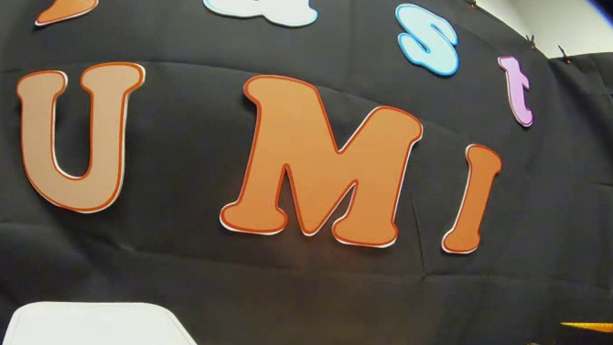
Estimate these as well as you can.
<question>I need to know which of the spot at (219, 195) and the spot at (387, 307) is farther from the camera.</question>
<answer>the spot at (387, 307)</answer>
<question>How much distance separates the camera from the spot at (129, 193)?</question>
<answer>44.9 cm</answer>
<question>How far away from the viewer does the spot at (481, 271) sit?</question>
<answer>70.2 cm</answer>
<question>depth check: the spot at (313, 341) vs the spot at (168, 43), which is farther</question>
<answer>the spot at (313, 341)</answer>
